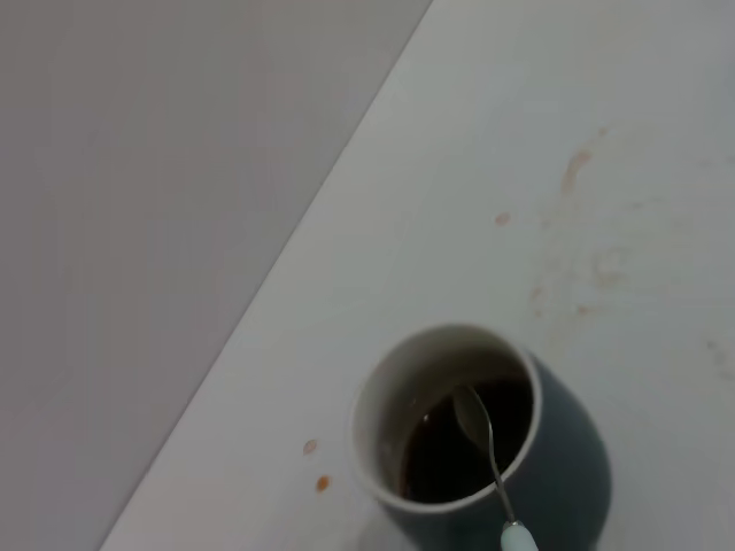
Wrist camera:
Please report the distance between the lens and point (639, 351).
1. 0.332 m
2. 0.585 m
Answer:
1
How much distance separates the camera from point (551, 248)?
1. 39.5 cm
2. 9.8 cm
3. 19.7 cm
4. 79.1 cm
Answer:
1
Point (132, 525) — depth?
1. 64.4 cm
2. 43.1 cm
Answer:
2
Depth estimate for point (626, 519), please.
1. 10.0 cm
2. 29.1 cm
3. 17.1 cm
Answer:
2
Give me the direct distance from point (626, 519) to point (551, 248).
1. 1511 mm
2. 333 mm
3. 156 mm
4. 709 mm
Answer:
3
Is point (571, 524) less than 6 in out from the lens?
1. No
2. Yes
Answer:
1
